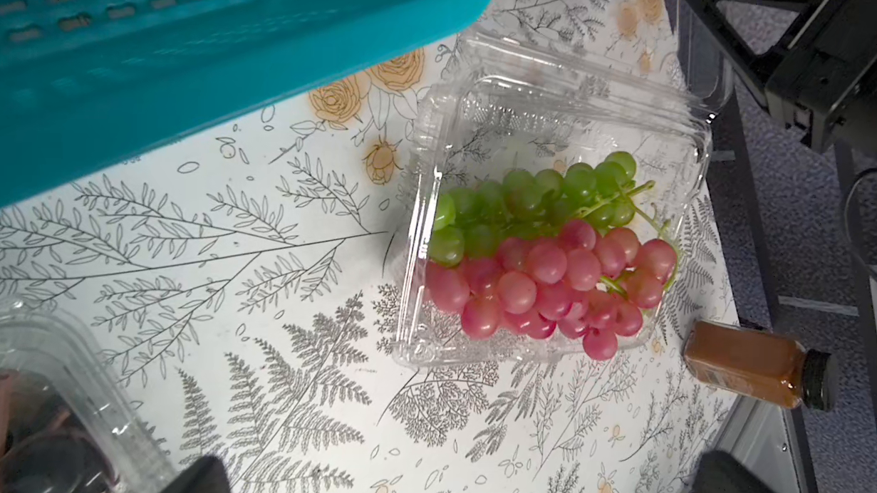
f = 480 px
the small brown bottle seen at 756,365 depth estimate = 395 millimeters
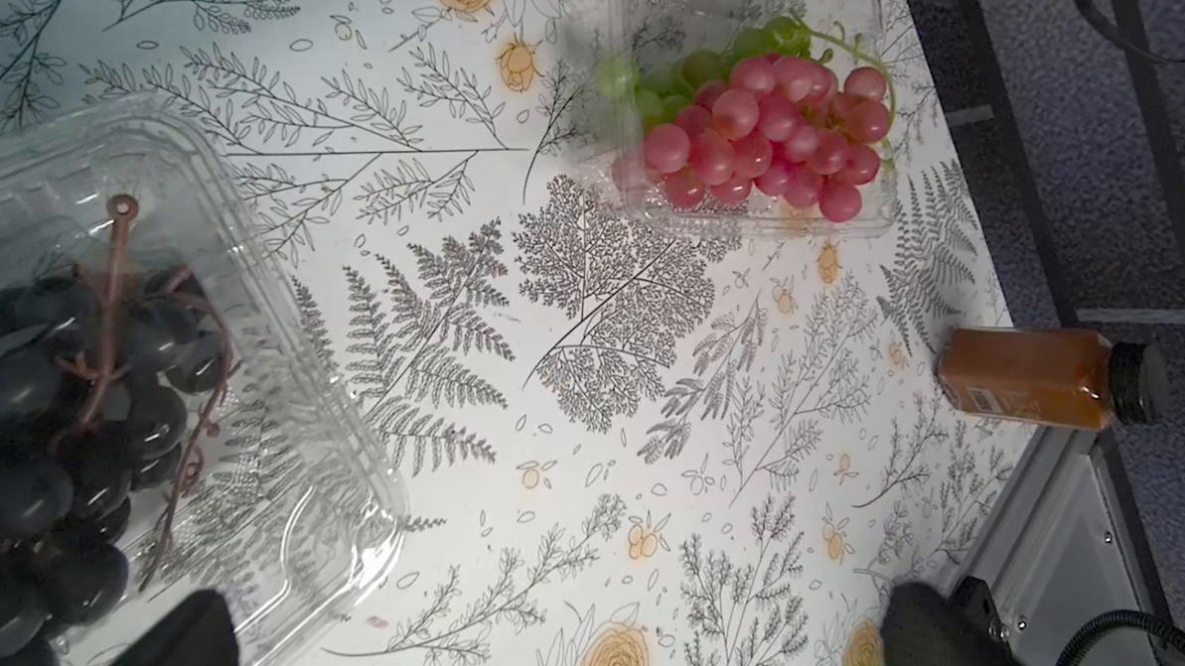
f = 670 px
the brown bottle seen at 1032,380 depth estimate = 396 millimeters
